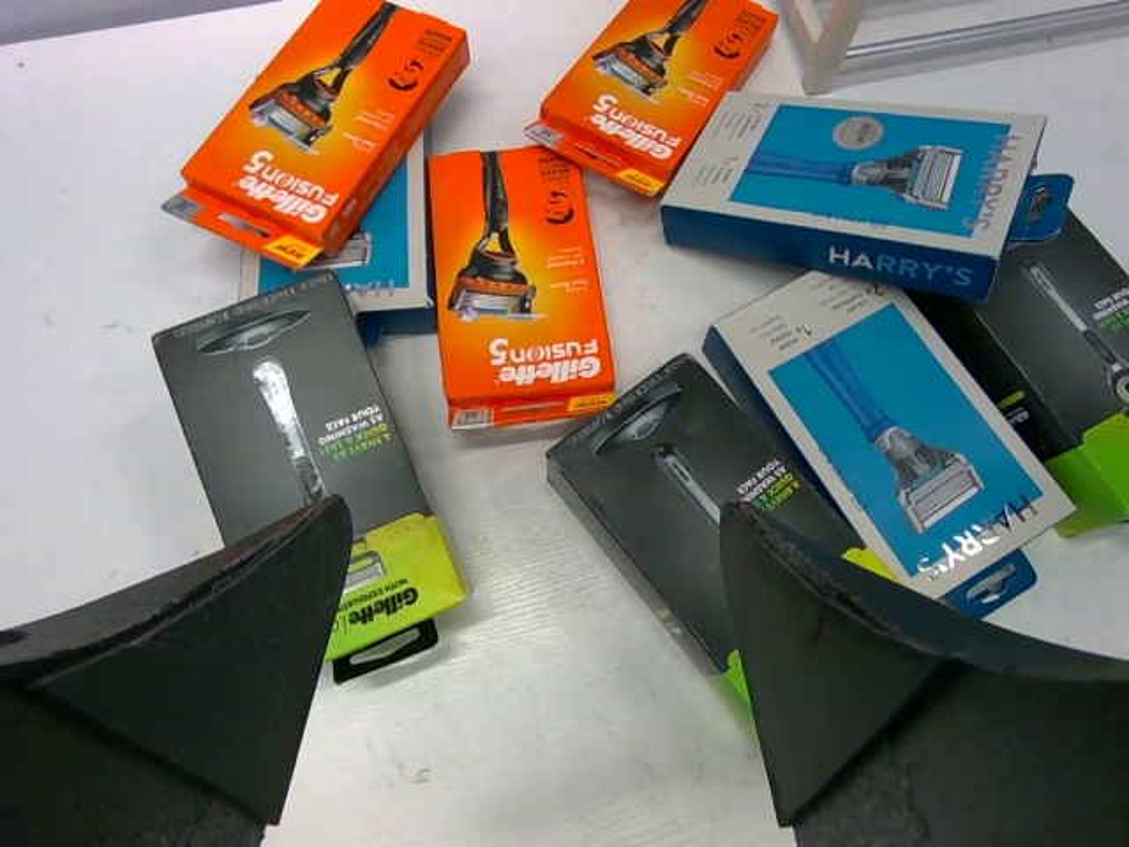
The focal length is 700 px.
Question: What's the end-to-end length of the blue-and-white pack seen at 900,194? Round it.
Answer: I'd say 0.21m.

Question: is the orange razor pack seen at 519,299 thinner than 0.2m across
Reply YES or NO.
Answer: YES

